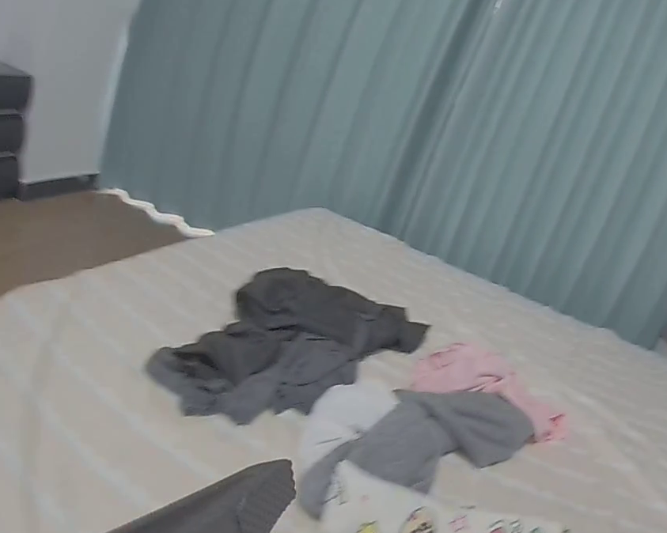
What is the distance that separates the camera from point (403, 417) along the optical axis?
49.9cm

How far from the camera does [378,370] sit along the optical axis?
0.74m

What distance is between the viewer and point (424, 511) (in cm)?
41.5

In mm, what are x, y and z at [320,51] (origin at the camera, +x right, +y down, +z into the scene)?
(-98, -881, 1638)

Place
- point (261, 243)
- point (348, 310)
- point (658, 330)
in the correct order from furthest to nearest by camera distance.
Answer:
point (658, 330), point (261, 243), point (348, 310)

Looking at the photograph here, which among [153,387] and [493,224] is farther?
[493,224]

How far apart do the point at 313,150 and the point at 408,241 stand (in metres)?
0.56

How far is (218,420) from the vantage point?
55.2cm

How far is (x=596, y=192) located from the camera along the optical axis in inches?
54.35

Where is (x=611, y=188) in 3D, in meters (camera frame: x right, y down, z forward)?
(1.077, -0.324, 1.351)

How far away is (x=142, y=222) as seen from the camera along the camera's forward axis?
2.04 metres

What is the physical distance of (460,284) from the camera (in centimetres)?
132.1

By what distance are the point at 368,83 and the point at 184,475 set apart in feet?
5.00

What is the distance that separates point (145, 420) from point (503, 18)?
1.66 metres

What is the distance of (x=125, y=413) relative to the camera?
1.686 feet

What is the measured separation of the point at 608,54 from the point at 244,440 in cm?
170.0

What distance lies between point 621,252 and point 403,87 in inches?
44.71

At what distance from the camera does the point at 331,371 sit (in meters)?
0.68

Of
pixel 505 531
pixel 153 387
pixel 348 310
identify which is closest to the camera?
pixel 505 531

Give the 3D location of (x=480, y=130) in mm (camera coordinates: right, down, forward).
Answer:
(551, -542, 1491)

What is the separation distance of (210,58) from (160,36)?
337mm

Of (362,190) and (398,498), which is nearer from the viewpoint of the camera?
(398,498)
